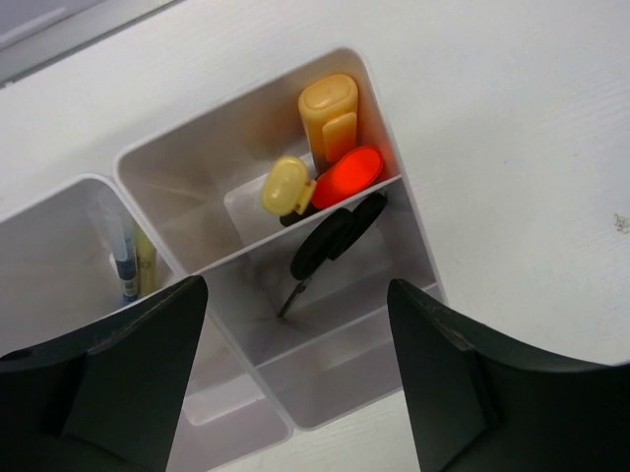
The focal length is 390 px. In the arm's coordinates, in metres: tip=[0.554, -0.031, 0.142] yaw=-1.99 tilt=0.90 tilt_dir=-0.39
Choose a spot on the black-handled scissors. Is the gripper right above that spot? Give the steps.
Black-handled scissors: at (335, 236)
Where the gripper would land: (302, 277)
Offset right in the picture ≈ 0.015 m
Offset up in the picture ≈ 0.020 m
Picture right, in the arm's axes = (cos(yaw), sin(yaw)) = (cos(-1.99), sin(-1.99)) = (-0.407, -0.913)
Picture up, in the arm's axes = (-sin(yaw), cos(yaw)) = (0.913, -0.407)
Move = offset right × picture right + offset up × picture up = 0.015 × (-0.407, -0.913) + 0.020 × (0.913, -0.407) = (0.012, -0.022) m
Target = tip + move = (0.554, -0.031) + (0.012, -0.022) = (0.566, -0.053) m
Length of the move = √(0.012² + (-0.022)²) = 0.025 m
Lined up (within 0.02 m)? 0.025 ≥ 0.02, so no
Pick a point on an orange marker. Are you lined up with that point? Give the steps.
Orange marker: at (346, 177)
Where the gripper would land: (302, 277)
Offset right in the picture ≈ 0.019 m
Offset up in the picture ≈ 0.043 m
Picture right, in the arm's axes = (cos(yaw), sin(yaw)) = (cos(-1.99), sin(-1.99)) = (-0.407, -0.913)
Picture up, in the arm's axes = (-sin(yaw), cos(yaw)) = (0.913, -0.407)
Move = offset right × picture right + offset up × picture up = 0.019 × (-0.407, -0.913) + 0.043 × (0.913, -0.407) = (0.032, -0.035) m
Target = tip + move = (0.554, -0.031) + (0.032, -0.035) = (0.586, -0.066) m
Length of the move = √(0.032² + (-0.035)²) = 0.047 m
Lined up (within 0.02 m)? 0.047 ≥ 0.02, so no
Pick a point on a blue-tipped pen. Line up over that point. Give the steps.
Blue-tipped pen: at (123, 265)
Where the gripper would land: (302, 277)
Offset right in the picture ≈ -0.089 m
Offset up in the picture ≈ 0.005 m
Picture right, in the arm's axes = (cos(yaw), sin(yaw)) = (cos(-1.99), sin(-1.99)) = (-0.407, -0.913)
Picture up, in the arm's axes = (-sin(yaw), cos(yaw)) = (0.913, -0.407)
Move = offset right × picture right + offset up × picture up = -0.089 × (-0.407, -0.913) + 0.005 × (0.913, -0.407) = (0.041, 0.079) m
Target = tip + move = (0.554, -0.031) + (0.041, 0.079) = (0.595, 0.048) m
Length of the move = √(0.041² + 0.079²) = 0.089 m
Lined up before moving (within 0.02 m)? 0.089 ≥ 0.02, so no
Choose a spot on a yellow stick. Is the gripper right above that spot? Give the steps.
Yellow stick: at (330, 113)
Where the gripper would land: (302, 277)
Offset right in the picture ≈ 0.012 m
Offset up in the picture ≈ 0.064 m
Picture right, in the arm's axes = (cos(yaw), sin(yaw)) = (cos(-1.99), sin(-1.99)) = (-0.407, -0.913)
Picture up, in the arm's axes = (-sin(yaw), cos(yaw)) = (0.913, -0.407)
Move = offset right × picture right + offset up × picture up = 0.012 × (-0.407, -0.913) + 0.064 × (0.913, -0.407) = (0.054, -0.037) m
Target = tip + move = (0.554, -0.031) + (0.054, -0.037) = (0.608, -0.068) m
Length of the move = √(0.054² + (-0.037)²) = 0.065 m
Lined up (within 0.02 m)? 0.065 ≥ 0.02, so no
